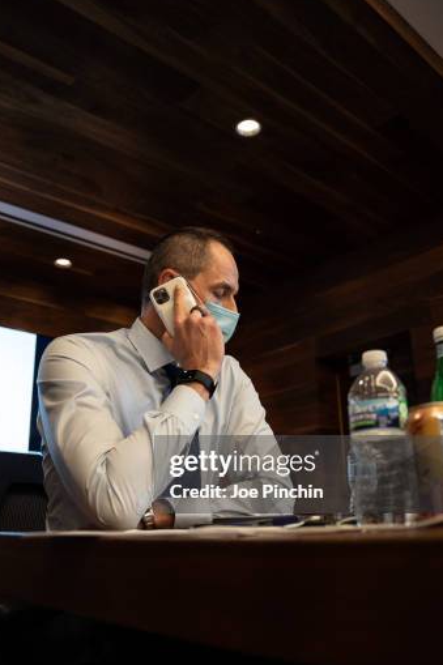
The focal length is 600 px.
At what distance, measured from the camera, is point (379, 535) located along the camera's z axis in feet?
1.13

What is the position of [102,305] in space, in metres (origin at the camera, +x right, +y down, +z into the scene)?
(-0.90, -0.21, 4.52)

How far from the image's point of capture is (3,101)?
8.43 feet

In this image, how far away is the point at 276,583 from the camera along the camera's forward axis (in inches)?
13.8

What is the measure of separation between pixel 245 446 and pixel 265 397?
2.85m

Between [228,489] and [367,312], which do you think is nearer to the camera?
[228,489]

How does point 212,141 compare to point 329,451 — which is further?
point 329,451

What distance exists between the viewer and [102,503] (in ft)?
2.48

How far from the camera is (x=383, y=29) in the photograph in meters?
2.27

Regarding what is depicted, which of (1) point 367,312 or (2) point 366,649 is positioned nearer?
(2) point 366,649

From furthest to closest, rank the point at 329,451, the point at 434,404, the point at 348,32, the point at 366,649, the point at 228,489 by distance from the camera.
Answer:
the point at 329,451
the point at 348,32
the point at 228,489
the point at 434,404
the point at 366,649

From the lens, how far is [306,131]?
280 cm

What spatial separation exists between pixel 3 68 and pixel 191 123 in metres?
0.82

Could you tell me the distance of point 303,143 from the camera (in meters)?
2.88

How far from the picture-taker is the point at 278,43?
2.32m

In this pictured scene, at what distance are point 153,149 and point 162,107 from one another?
0.97 ft

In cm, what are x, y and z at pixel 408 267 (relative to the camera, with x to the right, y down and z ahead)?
(113, -39, 362)

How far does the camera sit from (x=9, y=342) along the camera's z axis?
4.01 metres

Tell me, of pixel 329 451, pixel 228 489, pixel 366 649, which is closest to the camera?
pixel 366 649

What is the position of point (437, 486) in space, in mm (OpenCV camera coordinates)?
(201, 144, 554)

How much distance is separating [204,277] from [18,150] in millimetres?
1916

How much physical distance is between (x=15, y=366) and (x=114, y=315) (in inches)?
34.7

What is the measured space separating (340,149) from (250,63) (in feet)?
2.39
